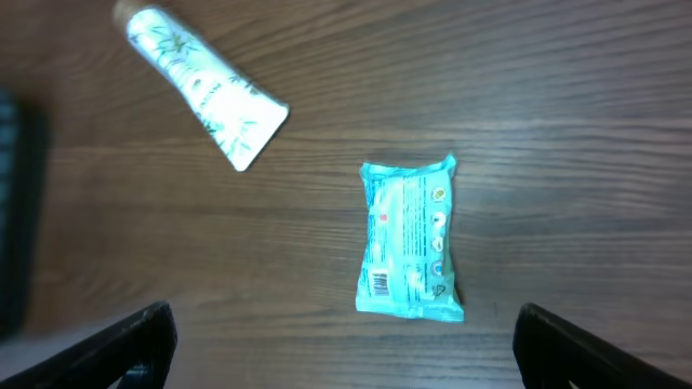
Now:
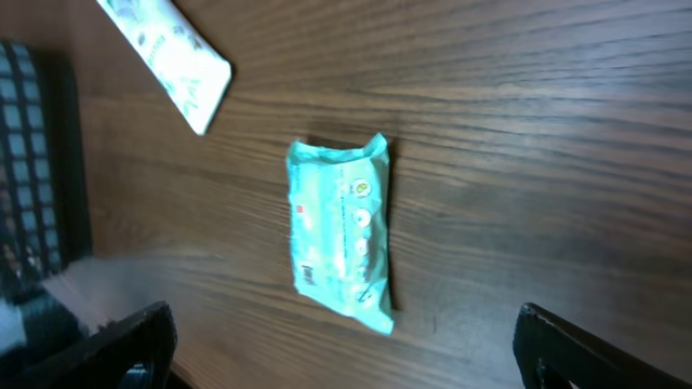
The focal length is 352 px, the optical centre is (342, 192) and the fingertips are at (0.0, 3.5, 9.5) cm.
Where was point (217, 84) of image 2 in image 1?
[271, 126]
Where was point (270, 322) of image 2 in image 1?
[312, 355]
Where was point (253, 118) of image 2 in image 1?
[306, 154]
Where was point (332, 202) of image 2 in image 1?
[415, 208]
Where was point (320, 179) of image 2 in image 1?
[404, 189]
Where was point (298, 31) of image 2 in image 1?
[358, 83]
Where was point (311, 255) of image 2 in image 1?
[388, 261]
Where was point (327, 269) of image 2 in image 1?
[404, 271]
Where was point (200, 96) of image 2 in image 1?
[250, 136]
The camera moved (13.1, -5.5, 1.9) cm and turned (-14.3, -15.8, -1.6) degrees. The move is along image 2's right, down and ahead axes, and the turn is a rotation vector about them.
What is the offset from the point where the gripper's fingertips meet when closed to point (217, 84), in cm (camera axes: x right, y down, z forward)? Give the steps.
Match in image 1: (271, 126)
Lens distortion: small
With the camera's turn undone = (271, 126) rotated by (14.3, 15.8, 1.6) degrees = (371, 29)
Disparity in x = 371 - 217 = 154 px
Pixels from centre = 371 - 342 = 29 px
Depth = (focal length * move right - pixels from centre * move ahead) / disparity = (352 * 13.1 - 29 * 1.9) / 154 = (4611.2 - 55.1) / 154 = 4556.1 / 154 = 29.6 cm
Right of the camera = (x - centre x) * depth / focal length = (217 - 342) * 29.6 / 352 = -10.5 cm
Down from the camera = (y - centre y) * depth / focal length = (84 - 192) * 29.6 / 352 = -9.1 cm
From the fingertips = (right, down, depth) - fingertips = (-10.5, -9.1, 29.6) - (0.0, 3.5, 9.5) = (-10.5, -12.6, 20.1) cm
Between the fingers? no
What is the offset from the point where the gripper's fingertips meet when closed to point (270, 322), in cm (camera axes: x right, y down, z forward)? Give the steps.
Match in image 1: (312, 355)
Lens distortion: small
With the camera's turn undone = (312, 355) rotated by (14.3, 15.8, 1.6) degrees = (406, 259)
Disparity in x = 406 - 270 = 136 px
Pixels from centre = 406 - 342 = 64 px
Depth = (focal length * move right - pixels from centre * move ahead) / disparity = (352 * 13.1 - 64 * 1.9) / 136 = (4611.2 - 121.6) / 136 = 4489.6 / 136 = 33.0 cm
Right of the camera = (x - centre x) * depth / focal length = (270 - 342) * 33.0 / 352 = -6.8 cm
Down from the camera = (y - centre y) * depth / focal length = (322 - 192) * 33.0 / 352 = 12.2 cm
From the fingertips = (right, down, depth) - fingertips = (-6.8, 12.2, 33.0) - (0.0, 3.5, 9.5) = (-6.8, 8.7, 23.5) cm
Between the fingers? no
